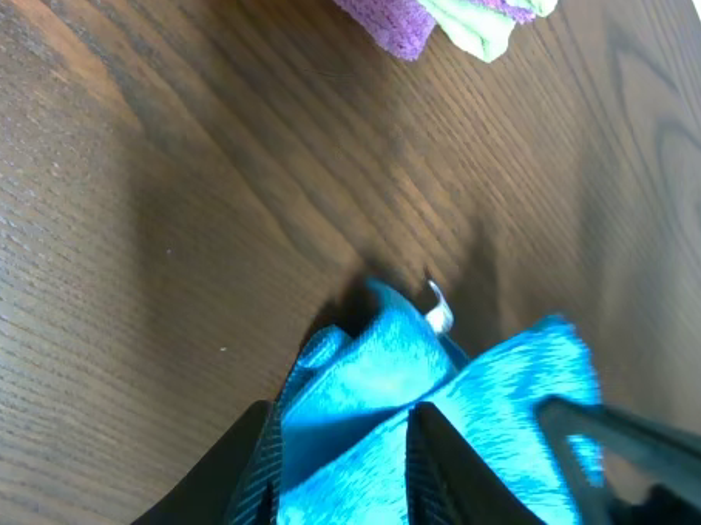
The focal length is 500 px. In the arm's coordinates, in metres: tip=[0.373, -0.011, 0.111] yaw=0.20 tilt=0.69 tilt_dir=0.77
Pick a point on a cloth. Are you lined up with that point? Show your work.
Cloth: at (360, 379)
Spot straight below the gripper: (159, 306)
Error right in the image: about 0.071 m
Error up in the image: about -0.033 m
Image right, in the arm's axes = (cos(yaw), sin(yaw)) = (cos(0.20), sin(0.20)) = (0.980, 0.199)
Image up, in the arm's axes = (-sin(yaw), cos(yaw)) = (-0.199, 0.980)
Move = error right * image right + error up * image up = 0.071 * (0.980, 0.199) + (-0.033) * (-0.199, 0.980) = (0.076, -0.018) m
New position = tip + move = (0.373, -0.011) + (0.076, -0.018) = (0.449, -0.029) m
Length of the move = sqrt(0.076^2 + (-0.018)^2) = 0.078 m
Lined up (within 0.02 m)? 0.078 >= 0.02, so no
